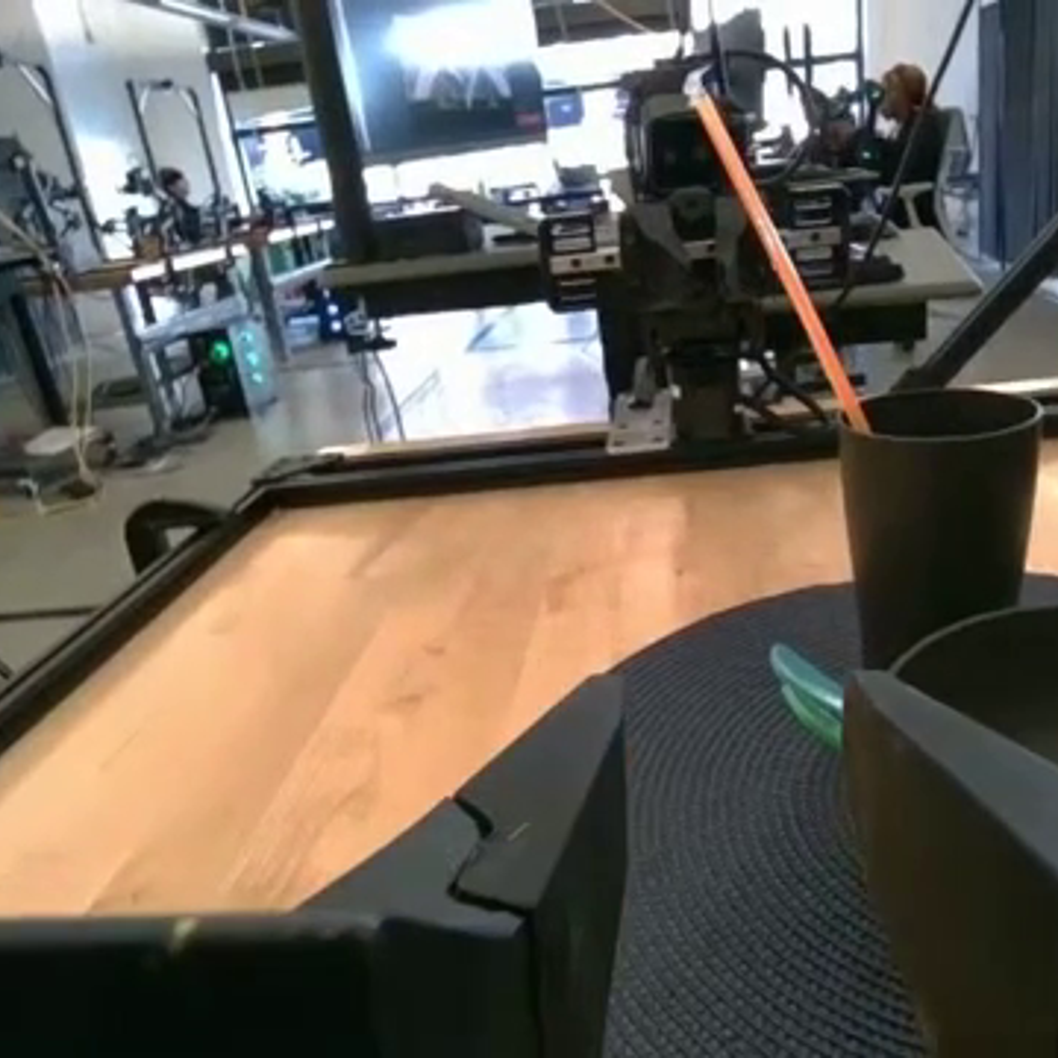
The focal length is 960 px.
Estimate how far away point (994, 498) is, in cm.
34.4
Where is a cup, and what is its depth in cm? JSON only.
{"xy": [941, 468], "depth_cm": 33.9}
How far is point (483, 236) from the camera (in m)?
1.225
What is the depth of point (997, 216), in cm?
537.3
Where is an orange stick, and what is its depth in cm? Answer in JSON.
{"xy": [706, 107], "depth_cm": 52.7}
